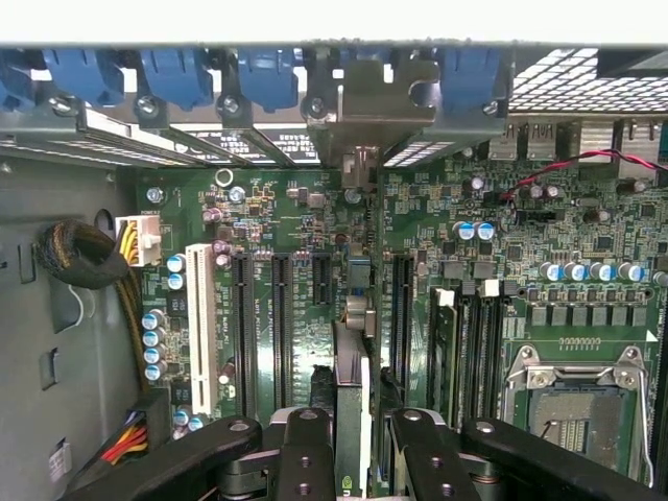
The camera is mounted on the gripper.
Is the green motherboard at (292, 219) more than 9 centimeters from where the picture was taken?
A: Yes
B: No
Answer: A
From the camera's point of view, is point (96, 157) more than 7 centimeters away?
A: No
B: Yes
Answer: B
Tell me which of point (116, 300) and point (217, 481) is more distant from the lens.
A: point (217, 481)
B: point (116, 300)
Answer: B
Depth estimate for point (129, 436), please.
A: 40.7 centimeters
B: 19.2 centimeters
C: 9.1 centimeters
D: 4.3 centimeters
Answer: B
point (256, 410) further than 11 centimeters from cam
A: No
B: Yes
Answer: B
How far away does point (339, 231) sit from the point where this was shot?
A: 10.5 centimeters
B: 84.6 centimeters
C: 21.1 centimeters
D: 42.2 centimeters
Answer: C
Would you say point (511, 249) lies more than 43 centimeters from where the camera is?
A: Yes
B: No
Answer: B
